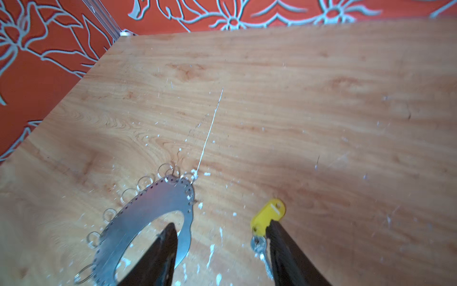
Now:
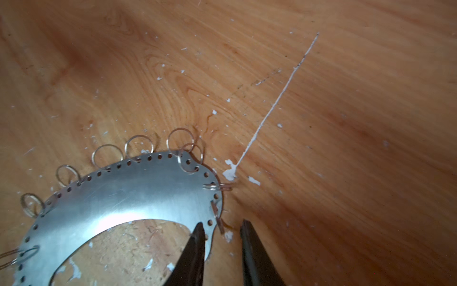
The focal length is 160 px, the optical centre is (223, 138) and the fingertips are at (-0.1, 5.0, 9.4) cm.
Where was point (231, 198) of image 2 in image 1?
[197, 187]
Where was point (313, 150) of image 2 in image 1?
[231, 146]
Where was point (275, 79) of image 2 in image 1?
[207, 119]
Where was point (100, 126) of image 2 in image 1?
[120, 183]
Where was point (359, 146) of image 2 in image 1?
[251, 135]
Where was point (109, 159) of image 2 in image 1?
[129, 198]
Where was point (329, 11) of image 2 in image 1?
[226, 74]
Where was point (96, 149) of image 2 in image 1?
[121, 196]
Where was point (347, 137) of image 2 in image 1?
[246, 133]
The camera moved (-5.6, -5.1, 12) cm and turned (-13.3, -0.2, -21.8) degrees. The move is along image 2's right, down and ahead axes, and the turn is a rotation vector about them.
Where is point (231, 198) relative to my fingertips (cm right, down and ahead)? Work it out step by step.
Match in image 1: (197, 187)
Lens distortion: small
Corrected for the turn = (197, 187) rotated by (13.3, 0.2, 21.8) degrees = (190, 137)
Parallax in y = 137 - 198 = -61 px
Pixels from centre = 137 - 138 = -1 px
Depth = (focal length · move down - pixels from centre · move ahead) / parallax = (160 · (-5.1) - (-1) · 12) / (-61) = (-816 - (-12)) / (-61) = -804 / (-61) = 13.2 cm
Right of the camera ≈ 0.7 cm
Down from the camera ≈ 4.7 cm
Offset = (right, down, depth) - fingertips = (0.7, 4.7, 13.2) - (-0.1, 5.0, 9.4) = (0.8, -0.3, 3.8) cm
If I closed now, would that point be between the fingertips? no
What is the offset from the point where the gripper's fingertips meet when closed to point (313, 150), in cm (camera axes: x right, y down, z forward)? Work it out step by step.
Match in image 1: (231, 146)
Lens distortion: small
Corrected for the turn = (231, 146) rotated by (13.3, 0.2, 21.8) degrees = (235, 112)
Parallax in x = 235 - 313 = -78 px
Pixels from centre = 235 - 223 = 12 px
Depth = (focal length · move right - pixels from centre · move ahead) / parallax = (160 · (-5.6) - 12 · 12) / (-78) = (-896 - 144) / (-78) = -1040 / (-78) = 13.3 cm
Right of the camera = (x - centre x) · depth / focal length = (313 - 223) · 13.3 / 160 = 7.5 cm
Down from the camera = (y - centre y) · depth / focal length = (150 - 138) · 13.3 / 160 = 1.0 cm
Offset = (right, down, depth) - fingertips = (7.5, 1.0, 13.3) - (-0.1, 5.0, 9.4) = (7.6, -4.0, 3.9) cm
If I closed now, would that point be between the fingertips? no
